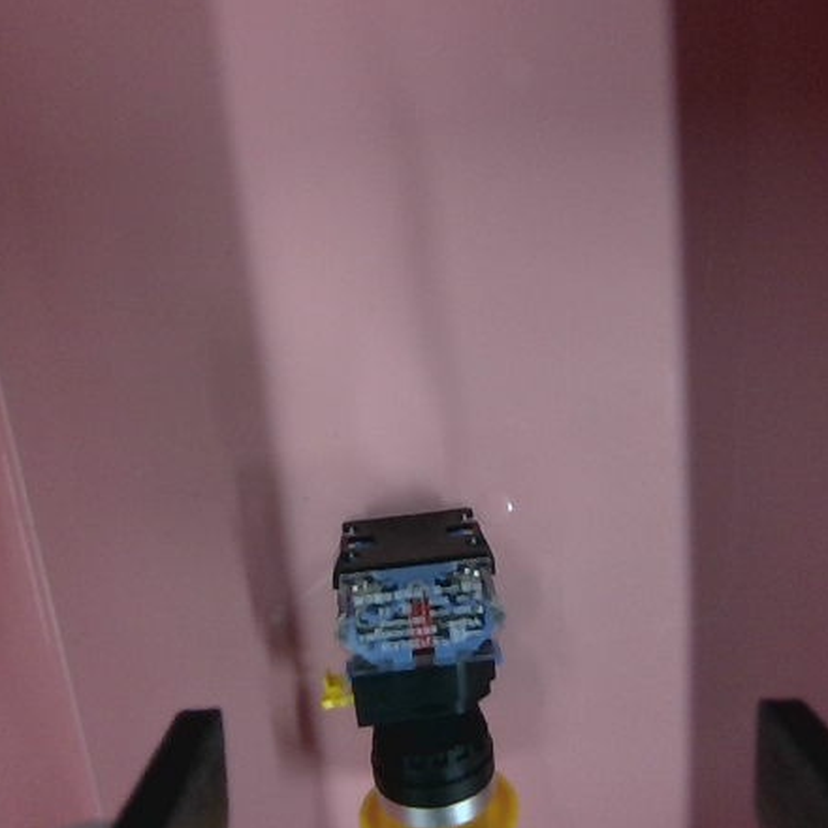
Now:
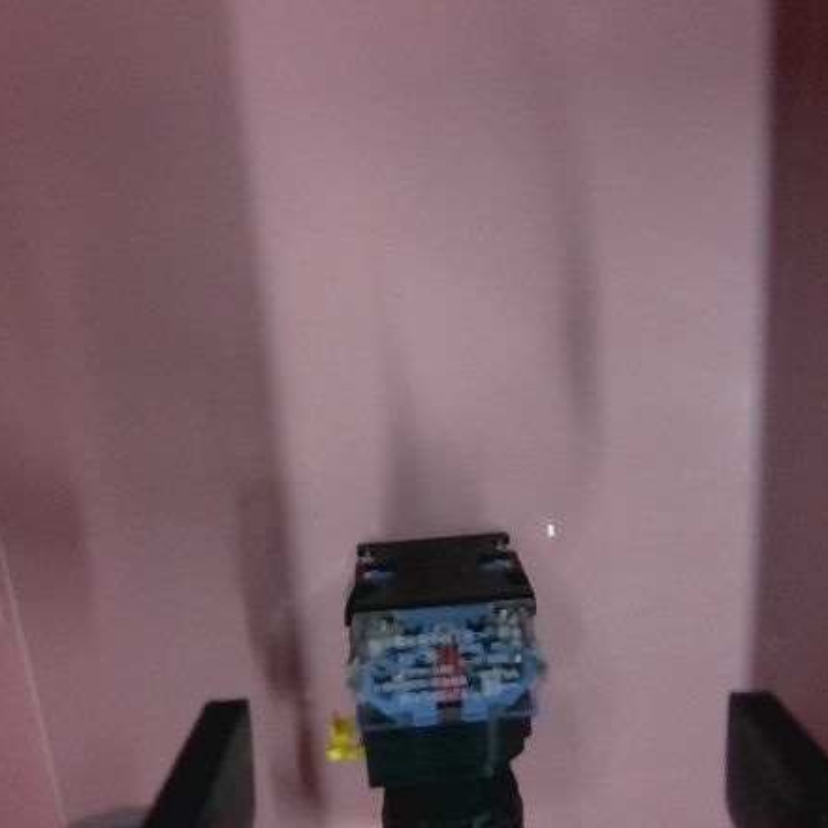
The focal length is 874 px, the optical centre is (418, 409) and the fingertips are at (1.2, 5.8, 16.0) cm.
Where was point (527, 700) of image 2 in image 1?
[490, 646]
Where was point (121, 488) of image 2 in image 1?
[137, 480]
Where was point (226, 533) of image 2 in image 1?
[229, 517]
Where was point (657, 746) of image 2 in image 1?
[611, 696]
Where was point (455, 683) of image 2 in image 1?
[427, 632]
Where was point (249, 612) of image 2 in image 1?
[250, 585]
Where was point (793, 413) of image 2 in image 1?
[712, 397]
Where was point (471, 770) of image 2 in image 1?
[444, 708]
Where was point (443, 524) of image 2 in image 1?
[416, 503]
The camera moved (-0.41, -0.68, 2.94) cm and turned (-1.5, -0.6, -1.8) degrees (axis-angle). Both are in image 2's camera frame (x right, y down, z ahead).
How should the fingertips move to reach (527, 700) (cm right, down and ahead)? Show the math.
Same point in image 1: (490, 646)
Lens distortion: small
With the camera's turn undone = (490, 646) rotated by (1.5, 0.6, 1.8) degrees = (492, 624)
Disparity in y = 624 - 700 = -76 px
Pixels from centre = 624 - 409 = 215 px
Depth = (focal length × move down - pixels from centre × move ahead) / disparity = (874 × (-0.68) - 215 × 2.94) / (-76) = (-594.32 - 632.1) / (-76) = -1226.42 / (-76) = 16.1 cm
Right of the camera = (x - centre x) × depth / focal length = (527 - 418) × 16.1 / 874 = 2.0 cm
Down from the camera = (y - centre y) × depth / focal length = (700 - 409) × 16.1 / 874 = 5.4 cm
From the fingertips = (right, down, depth) - fingertips = (2.0, 5.4, 16.1) - (1.2, 5.8, 16.0) = (0.8, -0.4, 0.1) cm
Would closing now pinch that exact spot? yes
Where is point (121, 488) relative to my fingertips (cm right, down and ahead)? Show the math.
Same point in image 1: (137, 480)
Lens distortion: small
With the camera's turn undone = (137, 480) rotated by (1.5, 0.6, 1.8) degrees = (146, 448)
Disparity in y = 448 - 488 = -40 px
Pixels from centre = 448 - 409 = 39 px
Depth = (focal length × move down - pixels from centre × move ahead) / disparity = (874 × (-0.68) - 39 × 2.94) / (-40) = (-594.32 - 114.66) / (-40) = -708.98 / (-40) = 17.7 cm
Right of the camera = (x - centre x) × depth / focal length = (121 - 418) × 17.7 / 874 = -6.0 cm
Down from the camera = (y - centre y) × depth / focal length = (488 - 409) × 17.7 / 874 = 1.6 cm
From the fingertips = (right, down, depth) - fingertips = (-6.0, 1.6, 17.7) - (1.2, 5.8, 16.0) = (-7.2, -4.2, 1.7) cm
Would closing now pinch that exact spot? no
